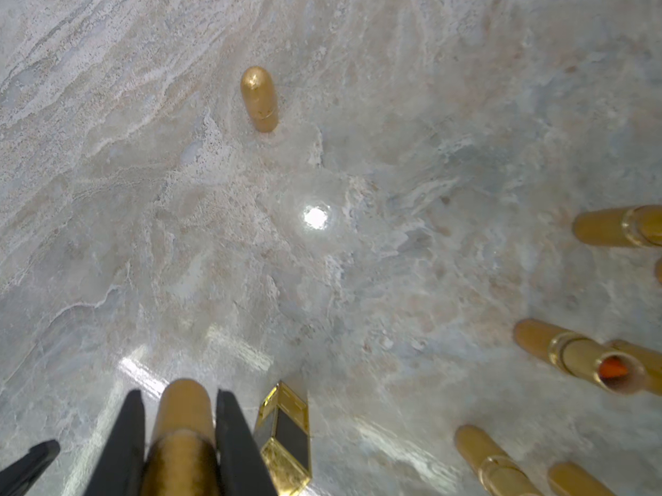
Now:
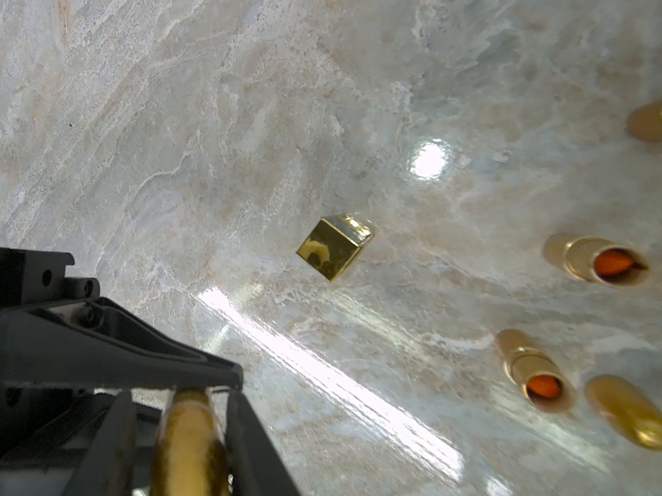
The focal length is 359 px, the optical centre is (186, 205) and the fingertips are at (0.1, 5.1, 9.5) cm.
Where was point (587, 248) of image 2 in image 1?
[507, 477]
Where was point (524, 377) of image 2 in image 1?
out of view
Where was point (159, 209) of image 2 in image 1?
[78, 346]
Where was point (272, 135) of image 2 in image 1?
[208, 284]
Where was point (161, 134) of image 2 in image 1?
[85, 259]
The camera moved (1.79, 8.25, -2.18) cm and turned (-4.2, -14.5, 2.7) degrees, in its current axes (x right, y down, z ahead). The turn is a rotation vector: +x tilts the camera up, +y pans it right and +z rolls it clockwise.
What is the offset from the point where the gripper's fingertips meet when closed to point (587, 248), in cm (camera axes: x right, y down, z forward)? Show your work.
In image 1: (507, 477)
Lens distortion: small
Without the rotation = (507, 477) rotated by (4.2, 14.5, -2.7) degrees = (711, 497)
Shift in y = 497 - 248 = 249 px
Pixels from centre = 497 - 205 = 292 px
Depth = (focal length × move down - pixels from centre × move ahead) / shift = (359 × 8.25 - 292 × (-2.18)) / 249 = (2961.75 - (-636.56)) / 249 = 3598.31 / 249 = 14.5 cm
Right of the camera ≈ 16.3 cm
Down from the camera ≈ 1.6 cm
From the fingertips = (right, down, depth) - fingertips = (16.3, 1.6, 14.5) - (0.1, 5.1, 9.5) = (16.2, -3.5, 5.0) cm
If I closed now, would that point be between the fingertips? no
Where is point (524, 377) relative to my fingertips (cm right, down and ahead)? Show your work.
In image 1: out of view, so can't triangulate
Depth ≈ 15.7 cm
Right of the camera ≈ 14.9 cm
Down from the camera ≈ 7.0 cm
From the fingertips = (right, down, depth) - fingertips = (14.9, 7.0, 15.7) - (0.1, 5.1, 9.5) = (14.8, 1.9, 6.2) cm
If I closed now, would that point be between the fingertips? no
